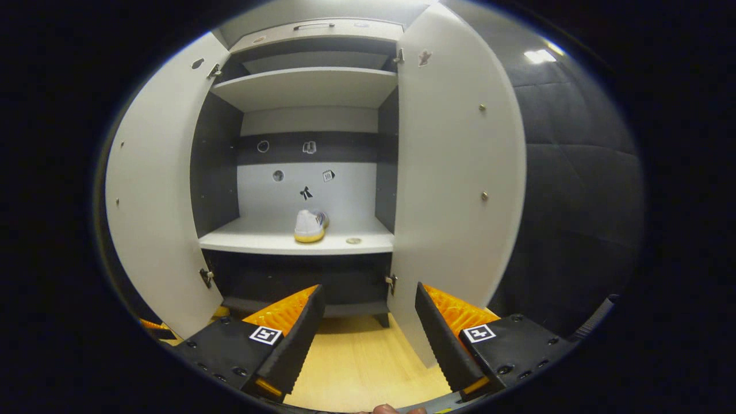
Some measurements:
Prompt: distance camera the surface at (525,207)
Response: Roughly 58.3 cm

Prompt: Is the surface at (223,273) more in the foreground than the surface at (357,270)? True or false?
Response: True

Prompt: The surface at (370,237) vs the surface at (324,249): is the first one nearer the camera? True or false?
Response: False

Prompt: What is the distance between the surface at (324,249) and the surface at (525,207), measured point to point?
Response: Roughly 81.7 cm

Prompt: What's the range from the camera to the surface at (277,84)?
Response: Roughly 32.3 cm

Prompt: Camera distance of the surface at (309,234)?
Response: Roughly 35.0 cm

